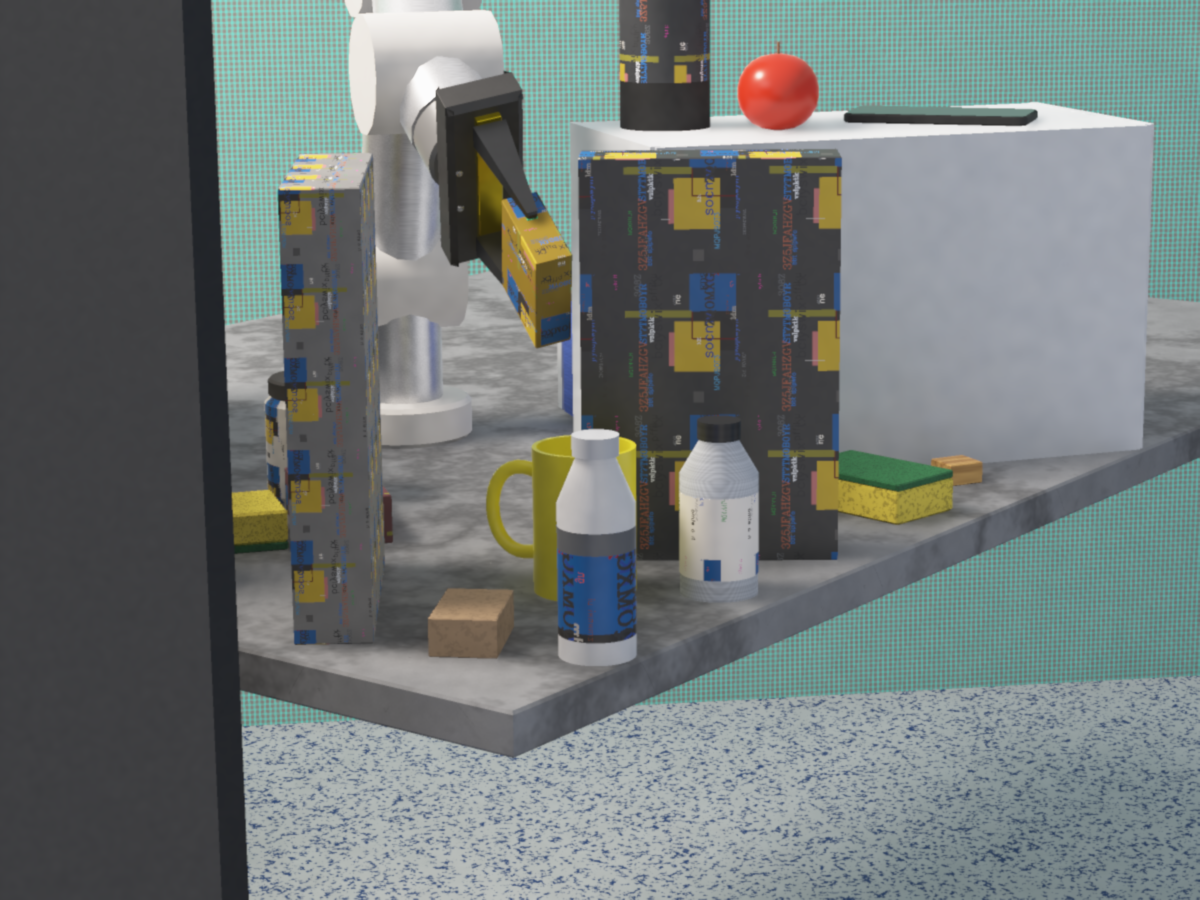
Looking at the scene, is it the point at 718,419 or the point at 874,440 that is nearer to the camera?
the point at 718,419

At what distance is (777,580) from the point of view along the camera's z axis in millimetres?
1861

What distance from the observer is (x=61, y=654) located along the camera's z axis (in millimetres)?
1422

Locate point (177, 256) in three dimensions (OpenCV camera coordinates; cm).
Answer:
(-21.1, -9.7, 131.2)

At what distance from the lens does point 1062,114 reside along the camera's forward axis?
2.289m

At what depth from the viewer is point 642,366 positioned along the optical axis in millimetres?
1884

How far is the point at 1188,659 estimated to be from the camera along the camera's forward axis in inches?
178.51

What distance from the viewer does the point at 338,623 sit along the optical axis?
1.717 meters

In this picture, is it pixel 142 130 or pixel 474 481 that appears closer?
pixel 142 130

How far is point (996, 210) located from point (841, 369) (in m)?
0.184

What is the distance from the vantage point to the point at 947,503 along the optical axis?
6.712 feet

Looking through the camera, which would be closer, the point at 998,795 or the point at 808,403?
the point at 808,403

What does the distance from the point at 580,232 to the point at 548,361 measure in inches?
32.03

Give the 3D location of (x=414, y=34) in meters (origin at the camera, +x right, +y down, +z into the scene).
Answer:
(-0.142, -0.318, 2.013)

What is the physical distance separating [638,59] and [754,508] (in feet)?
1.714

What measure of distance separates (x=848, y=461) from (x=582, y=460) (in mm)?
472

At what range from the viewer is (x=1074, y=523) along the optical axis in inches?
175.24
